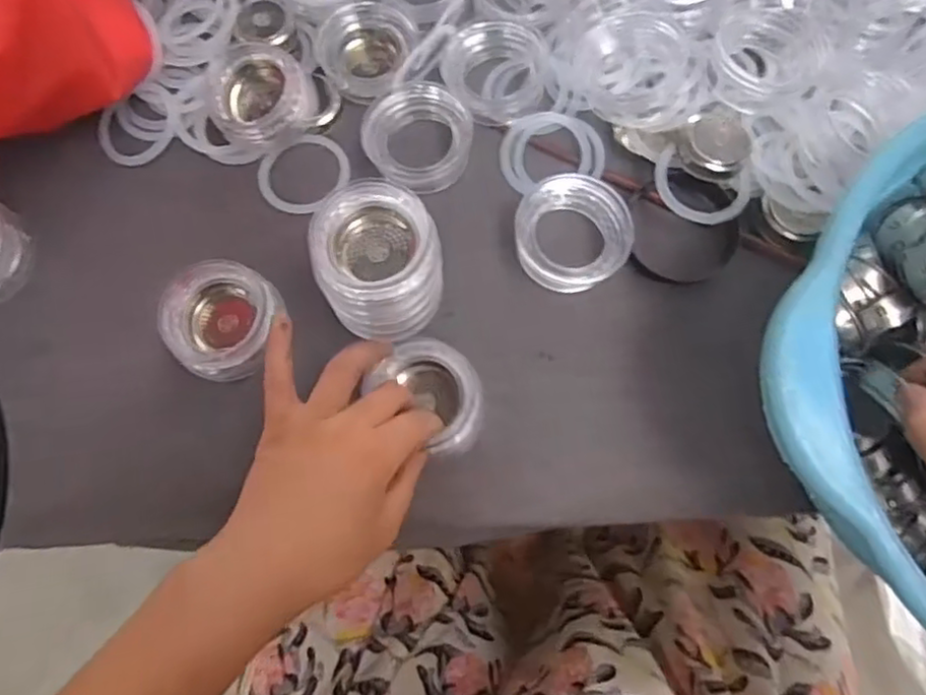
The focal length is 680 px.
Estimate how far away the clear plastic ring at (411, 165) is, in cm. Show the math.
Edges: (360, 135), (473, 135)
Physical size ≈ 7.4 cm
Apparent size = 473 - 360 = 113 px
Distance = focal length · physical size / apparent size = 680 · 7.4 / 113 = 44.5 cm
